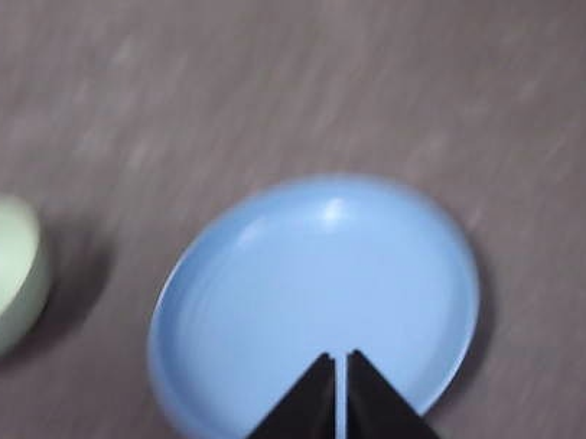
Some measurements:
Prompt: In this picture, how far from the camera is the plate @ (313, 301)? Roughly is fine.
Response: About 42 cm

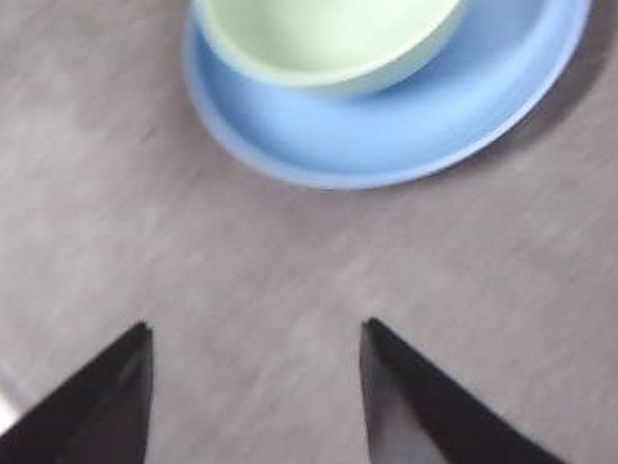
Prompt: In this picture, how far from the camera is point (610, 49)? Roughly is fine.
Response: About 35 cm

